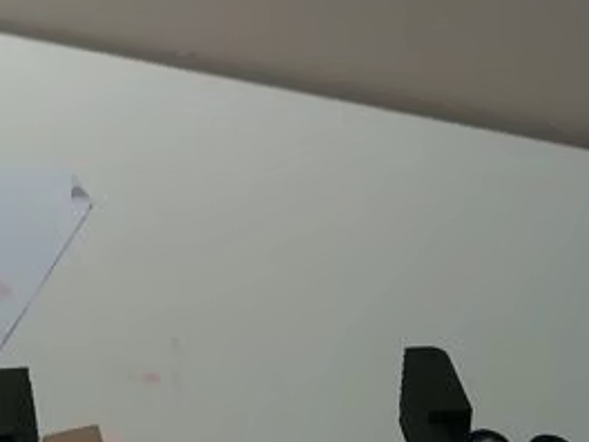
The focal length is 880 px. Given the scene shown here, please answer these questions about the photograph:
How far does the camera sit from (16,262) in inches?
14.74

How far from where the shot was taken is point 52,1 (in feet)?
1.574

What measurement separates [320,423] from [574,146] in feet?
0.646

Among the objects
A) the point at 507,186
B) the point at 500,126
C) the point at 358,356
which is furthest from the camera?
the point at 500,126

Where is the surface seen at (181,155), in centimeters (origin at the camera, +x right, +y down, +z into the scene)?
(-5.5, -3.2, 42.3)

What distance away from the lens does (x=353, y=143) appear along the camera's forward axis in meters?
0.427

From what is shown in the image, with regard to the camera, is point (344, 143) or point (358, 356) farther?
point (344, 143)

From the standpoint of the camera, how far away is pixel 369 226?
392 mm

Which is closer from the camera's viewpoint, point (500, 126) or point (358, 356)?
point (358, 356)

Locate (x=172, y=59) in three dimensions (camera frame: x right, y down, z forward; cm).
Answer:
(-6.8, -9.0, 48.2)

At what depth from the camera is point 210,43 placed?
465 millimetres

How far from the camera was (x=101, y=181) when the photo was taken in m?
0.411

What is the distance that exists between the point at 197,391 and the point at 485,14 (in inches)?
8.22

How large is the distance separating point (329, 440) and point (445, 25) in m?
0.199

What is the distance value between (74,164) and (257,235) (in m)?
0.101

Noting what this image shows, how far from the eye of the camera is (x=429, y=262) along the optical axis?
1.242 feet

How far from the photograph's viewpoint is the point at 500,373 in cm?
34.2

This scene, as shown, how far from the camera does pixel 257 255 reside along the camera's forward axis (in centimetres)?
38.1

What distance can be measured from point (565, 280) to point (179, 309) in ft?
0.514

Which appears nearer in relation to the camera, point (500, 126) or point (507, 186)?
point (507, 186)

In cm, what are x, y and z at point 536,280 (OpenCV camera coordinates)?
(9.7, 2.3, 37.2)

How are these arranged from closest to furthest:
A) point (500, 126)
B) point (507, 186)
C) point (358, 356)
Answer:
point (358, 356) → point (507, 186) → point (500, 126)

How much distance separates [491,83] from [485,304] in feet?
0.384
